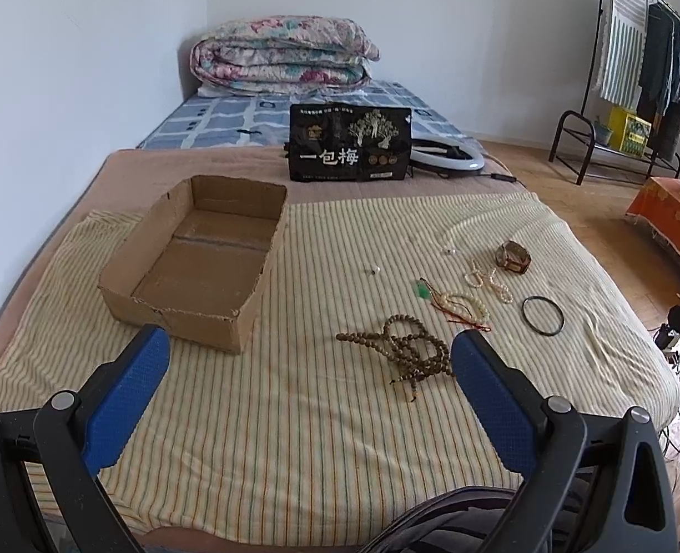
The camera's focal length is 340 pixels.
distance from the surface at (583,255) to the surface at (519,243)? Round it.
Answer: 0.16 metres
For my depth test, please say which of the surface at (100,234) and the surface at (535,80) is the farther object.
Answer: the surface at (535,80)
which of the surface at (160,185) and the surface at (539,71) does the camera see from farther away
Answer: the surface at (539,71)
Is the surface at (583,255) nearer than 0.9 metres to the camera or not?
Answer: yes
